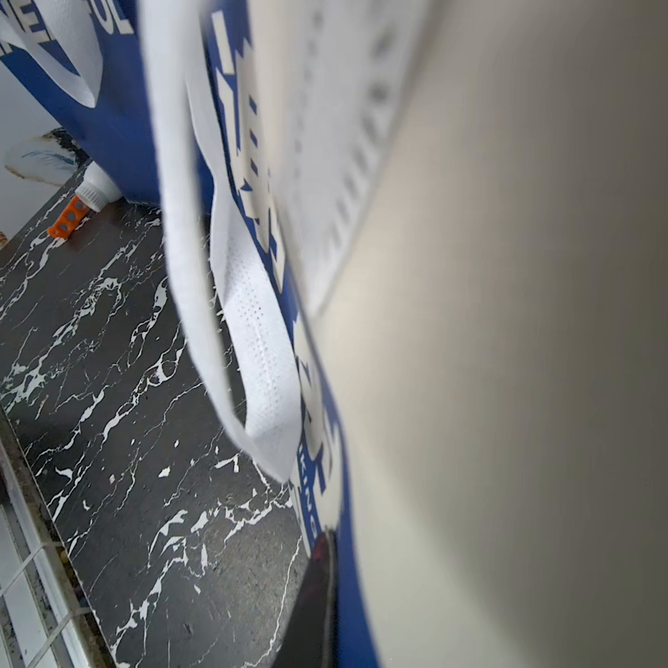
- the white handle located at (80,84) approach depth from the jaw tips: 25.9 centimetres.
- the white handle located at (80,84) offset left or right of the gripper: Left by 19.5 centimetres.
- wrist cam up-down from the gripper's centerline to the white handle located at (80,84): Up by 12.1 centimetres.
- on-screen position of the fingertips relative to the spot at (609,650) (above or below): Above.
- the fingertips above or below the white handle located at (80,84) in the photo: Below.
